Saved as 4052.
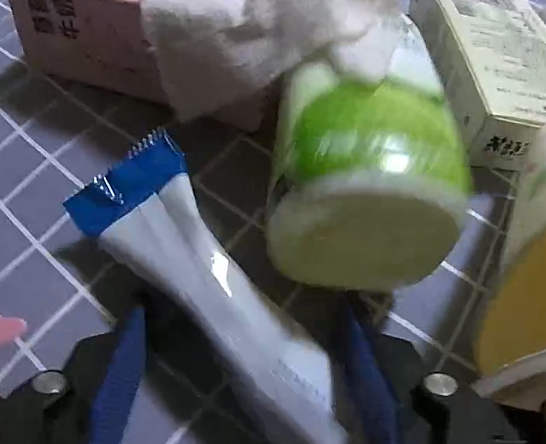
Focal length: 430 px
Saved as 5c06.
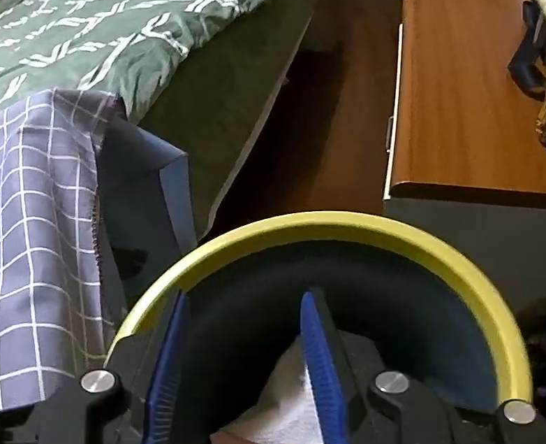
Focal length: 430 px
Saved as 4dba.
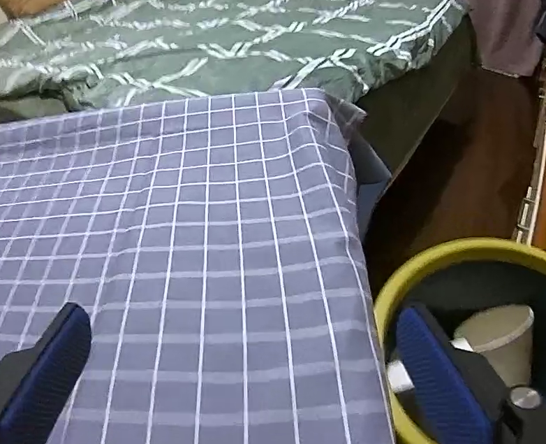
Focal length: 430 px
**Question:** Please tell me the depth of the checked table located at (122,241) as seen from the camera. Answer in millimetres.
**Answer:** 329 mm

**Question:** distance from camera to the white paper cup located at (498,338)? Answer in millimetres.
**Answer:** 352 mm

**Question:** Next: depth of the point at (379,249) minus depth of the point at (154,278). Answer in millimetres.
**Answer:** 1098 mm

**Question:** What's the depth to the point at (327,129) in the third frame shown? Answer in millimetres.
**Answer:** 427 mm

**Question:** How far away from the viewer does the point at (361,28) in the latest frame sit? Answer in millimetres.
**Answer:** 1278 mm

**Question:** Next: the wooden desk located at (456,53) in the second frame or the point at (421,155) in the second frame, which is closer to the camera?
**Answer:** The point at (421,155) in the second frame

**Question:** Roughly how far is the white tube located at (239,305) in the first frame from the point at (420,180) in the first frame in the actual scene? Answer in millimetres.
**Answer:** 51 mm

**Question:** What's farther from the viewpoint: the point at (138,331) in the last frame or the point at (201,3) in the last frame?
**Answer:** The point at (201,3) in the last frame

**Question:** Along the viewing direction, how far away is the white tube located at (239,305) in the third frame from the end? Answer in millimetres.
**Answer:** 102 mm

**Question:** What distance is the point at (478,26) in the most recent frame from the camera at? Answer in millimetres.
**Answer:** 2341 mm

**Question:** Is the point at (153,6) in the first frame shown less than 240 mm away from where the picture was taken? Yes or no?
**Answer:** Yes

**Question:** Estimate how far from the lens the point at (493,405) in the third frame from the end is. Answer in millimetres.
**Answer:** 75 mm

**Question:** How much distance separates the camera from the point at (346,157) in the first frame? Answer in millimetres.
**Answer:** 88 mm

